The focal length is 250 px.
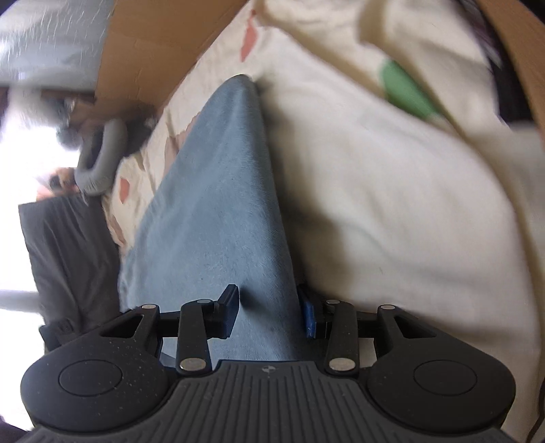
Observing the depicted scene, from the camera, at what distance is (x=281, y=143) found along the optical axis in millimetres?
183

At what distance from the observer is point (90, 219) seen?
723 millimetres

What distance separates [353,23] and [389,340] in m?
0.191

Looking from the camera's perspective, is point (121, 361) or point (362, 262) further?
point (362, 262)

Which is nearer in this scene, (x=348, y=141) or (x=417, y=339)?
(x=417, y=339)

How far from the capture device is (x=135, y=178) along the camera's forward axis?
1.932 ft

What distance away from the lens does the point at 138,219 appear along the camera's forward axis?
22.48 inches

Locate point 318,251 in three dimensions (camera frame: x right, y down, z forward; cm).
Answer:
(2.9, 1.2, 15.5)

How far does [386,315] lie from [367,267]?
5.0 centimetres

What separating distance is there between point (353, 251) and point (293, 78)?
0.144 meters

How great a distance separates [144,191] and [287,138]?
47.8cm

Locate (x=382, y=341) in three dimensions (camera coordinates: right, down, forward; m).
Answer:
(0.037, 0.036, 0.073)

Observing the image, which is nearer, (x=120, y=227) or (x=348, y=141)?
(x=348, y=141)

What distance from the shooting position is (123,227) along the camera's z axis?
669 mm

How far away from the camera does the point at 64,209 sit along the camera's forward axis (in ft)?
2.278

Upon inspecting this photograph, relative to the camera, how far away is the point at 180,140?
1.266 feet

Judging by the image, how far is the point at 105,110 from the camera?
0.611 m

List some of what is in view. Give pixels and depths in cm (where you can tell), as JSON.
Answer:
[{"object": "cream bedsheet", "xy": [392, 204], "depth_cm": 11.8}, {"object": "blue garment", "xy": [221, 211]}]
